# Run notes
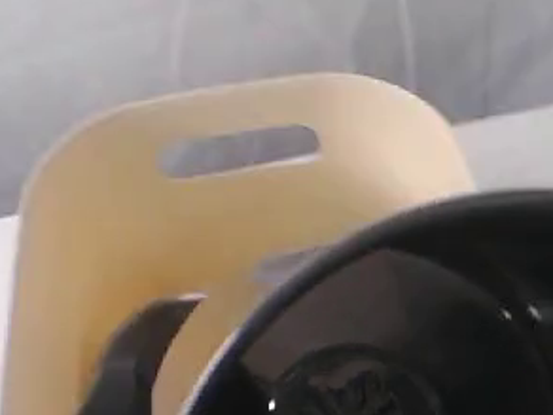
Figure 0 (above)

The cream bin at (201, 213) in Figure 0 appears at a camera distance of 453 mm.
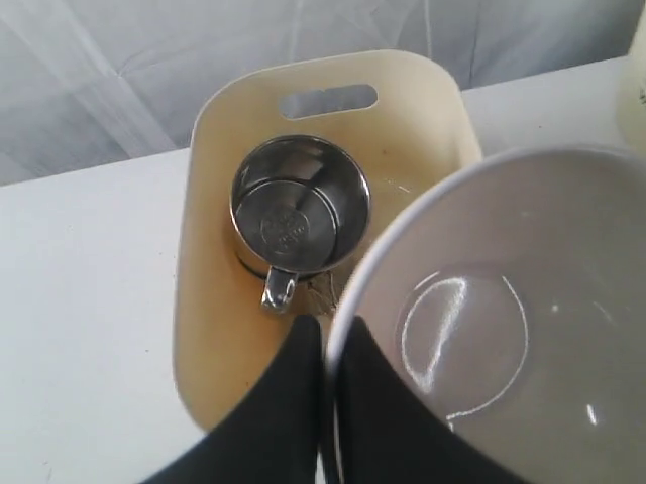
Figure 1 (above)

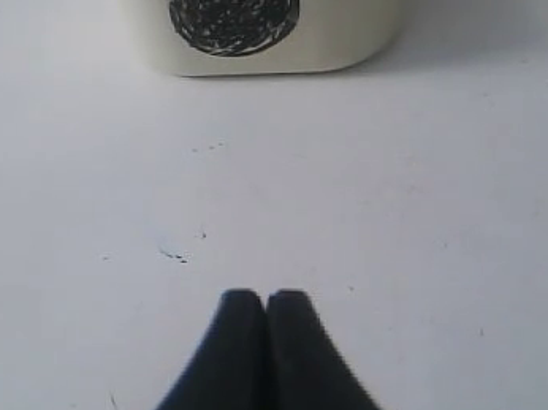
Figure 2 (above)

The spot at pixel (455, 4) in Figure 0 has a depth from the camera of 571 mm.
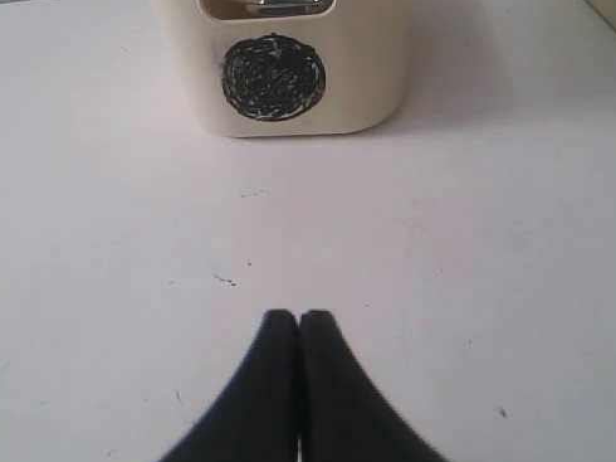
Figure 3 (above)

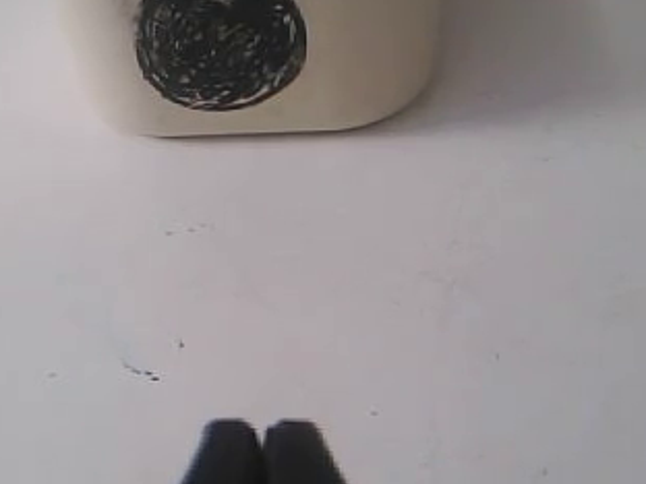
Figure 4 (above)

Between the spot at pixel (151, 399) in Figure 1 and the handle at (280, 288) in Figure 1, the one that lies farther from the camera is the spot at pixel (151, 399) in Figure 1.
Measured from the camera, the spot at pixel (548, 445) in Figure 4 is 298 mm away.
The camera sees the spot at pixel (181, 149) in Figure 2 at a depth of 388 mm.
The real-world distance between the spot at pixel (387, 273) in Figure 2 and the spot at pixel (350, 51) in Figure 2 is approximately 144 mm.
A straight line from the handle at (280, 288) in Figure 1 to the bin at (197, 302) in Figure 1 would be 50 mm long.
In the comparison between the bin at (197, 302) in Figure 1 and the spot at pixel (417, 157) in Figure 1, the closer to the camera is the bin at (197, 302) in Figure 1.
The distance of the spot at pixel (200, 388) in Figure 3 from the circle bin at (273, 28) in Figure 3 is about 206 mm.
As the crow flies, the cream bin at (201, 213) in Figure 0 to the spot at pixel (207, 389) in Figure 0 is 351 mm.
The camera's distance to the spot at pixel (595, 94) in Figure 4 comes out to 437 mm.
